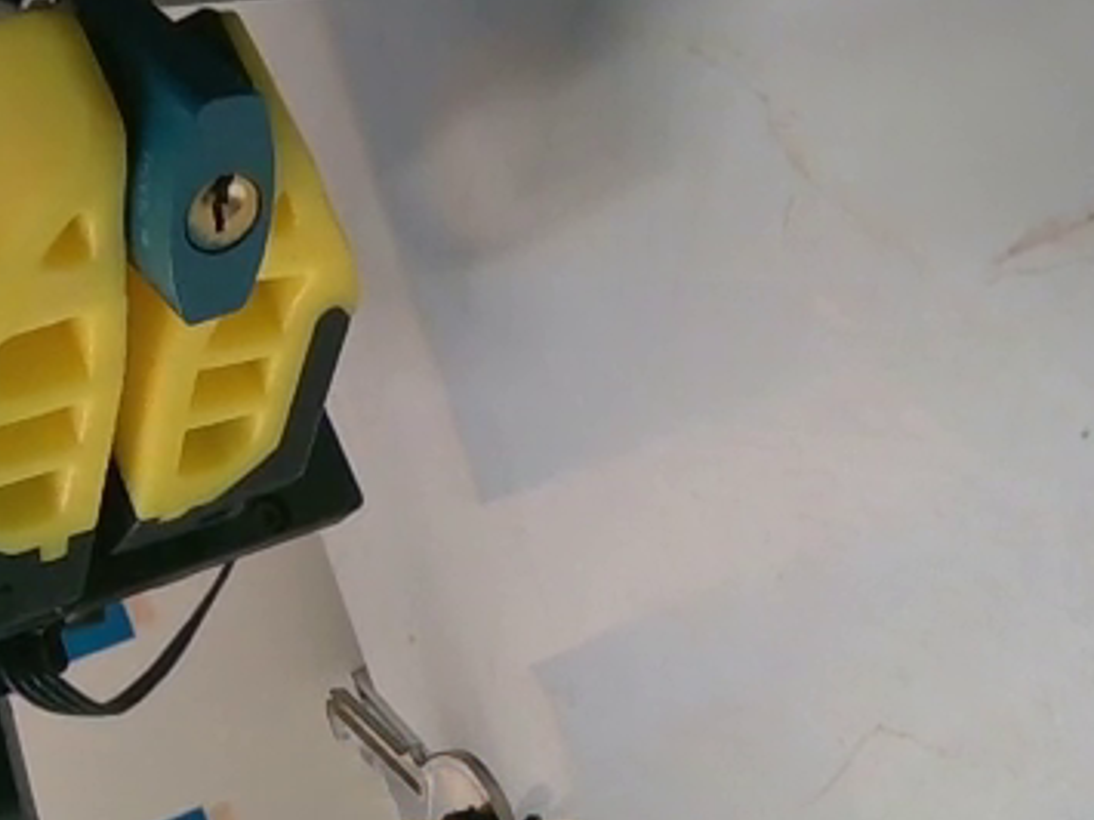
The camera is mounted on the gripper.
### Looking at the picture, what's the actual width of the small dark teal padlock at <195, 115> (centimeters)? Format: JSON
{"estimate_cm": 1.3}

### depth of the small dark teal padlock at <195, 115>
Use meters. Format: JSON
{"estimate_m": 0.108}

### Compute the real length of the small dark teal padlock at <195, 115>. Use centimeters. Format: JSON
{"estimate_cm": 3.0}

